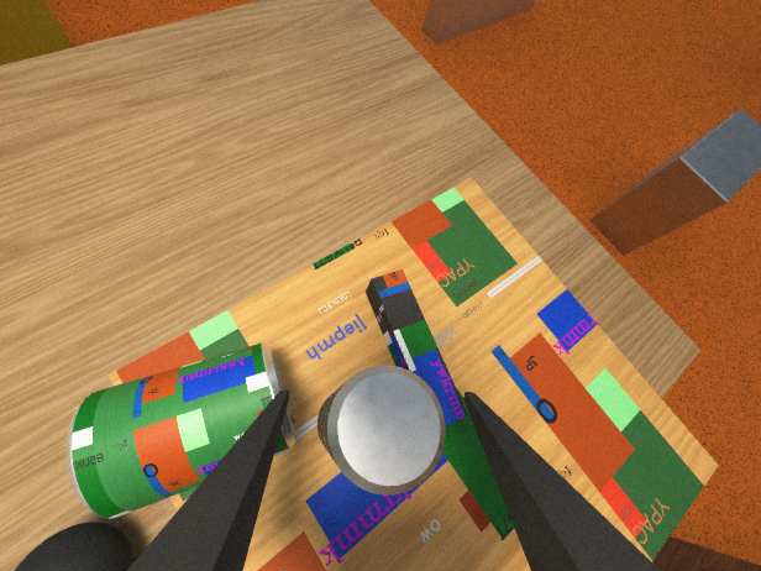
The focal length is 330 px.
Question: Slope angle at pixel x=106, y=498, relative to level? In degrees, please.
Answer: Roughly 43 deg

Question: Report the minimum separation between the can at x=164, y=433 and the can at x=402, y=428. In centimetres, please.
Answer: Roughly 1.6cm

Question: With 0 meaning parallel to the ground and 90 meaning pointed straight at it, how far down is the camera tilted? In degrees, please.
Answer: Roughly 65 deg

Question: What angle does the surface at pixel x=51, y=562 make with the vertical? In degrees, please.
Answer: Roughly 53 deg

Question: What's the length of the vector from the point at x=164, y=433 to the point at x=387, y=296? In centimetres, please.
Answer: Roughly 17.4cm

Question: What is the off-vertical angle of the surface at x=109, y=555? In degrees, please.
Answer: Roughly 23 deg

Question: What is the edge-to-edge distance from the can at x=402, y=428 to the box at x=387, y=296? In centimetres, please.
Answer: Roughly 2.6cm

